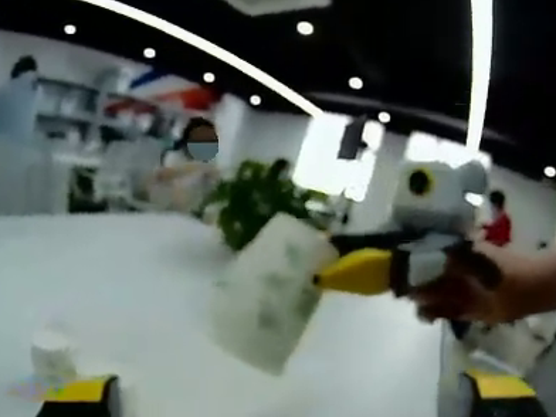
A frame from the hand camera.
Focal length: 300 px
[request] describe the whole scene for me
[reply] A bright indoor room with a dark ceiling, strip lights and small round spotlights, seen across a large white table. On the right, a hand holds a grey and white device with yellow tips, next to a pale item with faint greenish marks. Behind the table there are green leaves, shelves and a few people.
[request] Could you estimate how far the point @ (53, 355) is from the camera (inches)? Digits only.
[reply] 8.6
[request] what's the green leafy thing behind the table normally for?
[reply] Decoration, greening up the room
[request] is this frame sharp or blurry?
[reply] It's quite blurry across the whole frame, with fine detail smeared out.
